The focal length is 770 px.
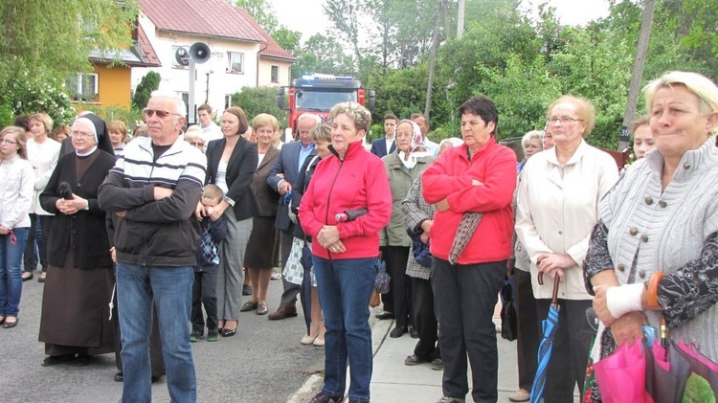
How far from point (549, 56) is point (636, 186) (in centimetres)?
2132

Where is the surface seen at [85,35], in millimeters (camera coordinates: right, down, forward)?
(-6581, -3988, 18594)

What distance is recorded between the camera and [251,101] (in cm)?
4959

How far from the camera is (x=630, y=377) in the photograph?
9.15 ft

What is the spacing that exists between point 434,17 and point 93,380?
58260 millimetres

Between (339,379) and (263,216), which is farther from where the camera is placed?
(263,216)

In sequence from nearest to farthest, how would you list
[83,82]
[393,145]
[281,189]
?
[281,189], [393,145], [83,82]

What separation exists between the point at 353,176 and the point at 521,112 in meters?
14.4

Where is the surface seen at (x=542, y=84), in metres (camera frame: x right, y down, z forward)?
(4.54, -2.89, 19.14)

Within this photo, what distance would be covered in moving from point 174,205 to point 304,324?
3883 millimetres

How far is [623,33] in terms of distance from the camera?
939 inches

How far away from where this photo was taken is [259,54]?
2253 inches

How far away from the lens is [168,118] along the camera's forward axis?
4.89 m

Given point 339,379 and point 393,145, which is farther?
point 393,145

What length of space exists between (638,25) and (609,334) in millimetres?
16557

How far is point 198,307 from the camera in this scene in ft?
24.9

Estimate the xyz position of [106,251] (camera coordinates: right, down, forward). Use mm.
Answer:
(-2052, 405, 6281)

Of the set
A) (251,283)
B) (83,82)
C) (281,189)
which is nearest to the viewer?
(281,189)

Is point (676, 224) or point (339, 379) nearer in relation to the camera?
point (676, 224)

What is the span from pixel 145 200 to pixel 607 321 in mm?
2847

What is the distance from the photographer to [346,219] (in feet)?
17.1

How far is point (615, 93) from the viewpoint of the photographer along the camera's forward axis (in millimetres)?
17234

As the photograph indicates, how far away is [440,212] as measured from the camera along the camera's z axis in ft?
17.5
